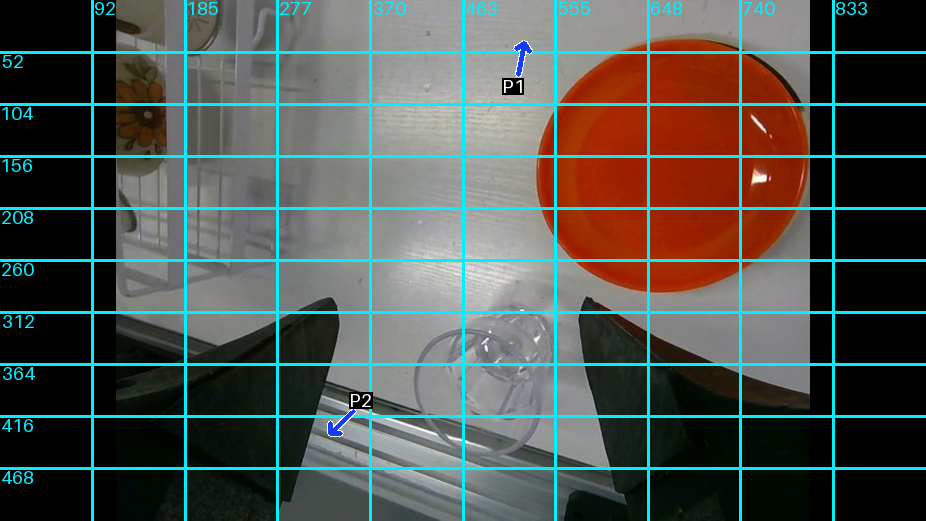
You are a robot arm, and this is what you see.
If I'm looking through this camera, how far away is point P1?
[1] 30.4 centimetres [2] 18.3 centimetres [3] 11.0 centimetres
1

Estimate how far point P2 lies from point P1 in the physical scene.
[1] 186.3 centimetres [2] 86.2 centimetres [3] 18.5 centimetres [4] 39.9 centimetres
4

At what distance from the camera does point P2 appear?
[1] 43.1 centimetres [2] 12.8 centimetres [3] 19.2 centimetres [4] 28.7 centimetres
1

